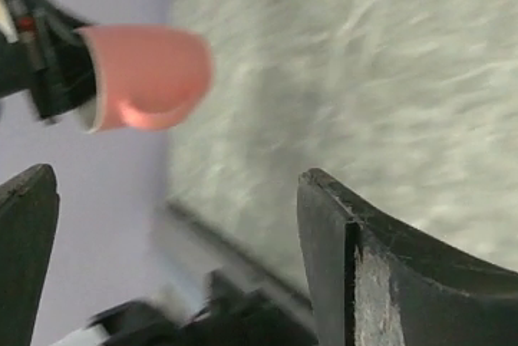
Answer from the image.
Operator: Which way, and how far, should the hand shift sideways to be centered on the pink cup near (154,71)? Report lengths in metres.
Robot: Around 0.030 meters to the left.
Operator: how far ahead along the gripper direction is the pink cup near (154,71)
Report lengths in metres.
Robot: 0.203 meters ahead.
